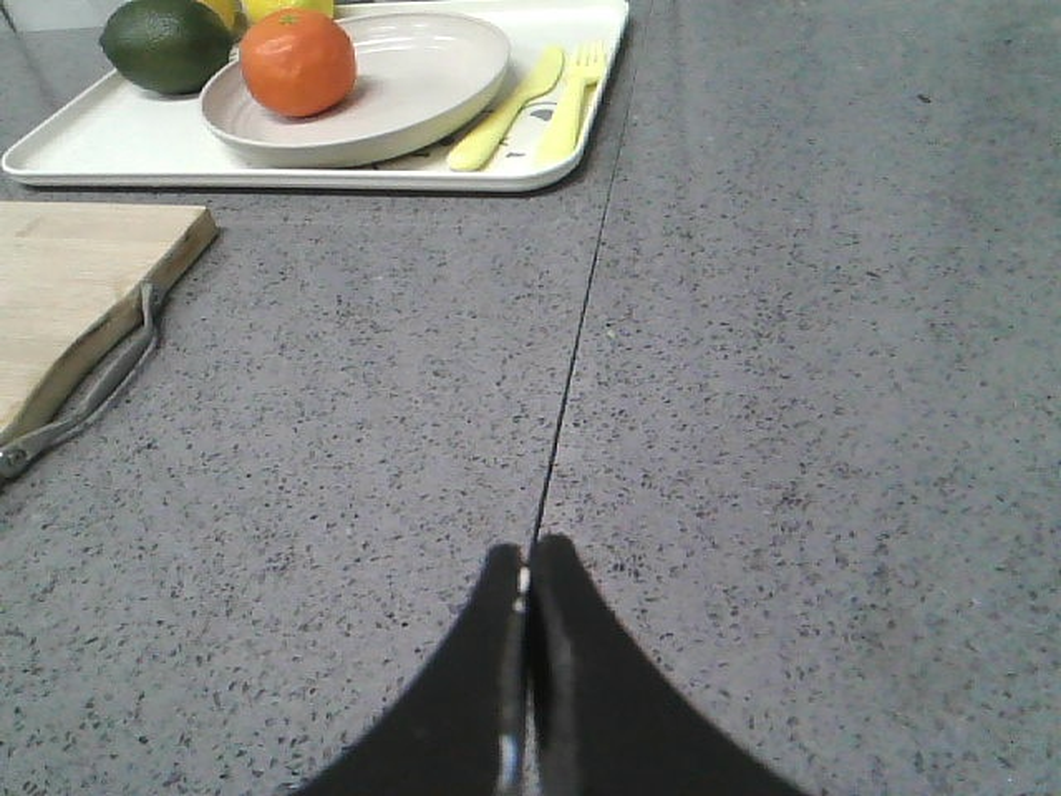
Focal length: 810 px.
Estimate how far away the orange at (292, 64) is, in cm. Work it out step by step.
True size ≈ 7.0 cm
Endpoints: (247, 87), (347, 37)
Size in the image = √((347 − 247)² + (87 − 37)²) = 112 px
Distance = focal length × true size ÷ size in the image = 810 × 7.0 ÷ 112 = 50.6 cm
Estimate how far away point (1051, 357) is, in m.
0.317
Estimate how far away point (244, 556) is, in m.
0.290
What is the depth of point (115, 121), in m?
0.580
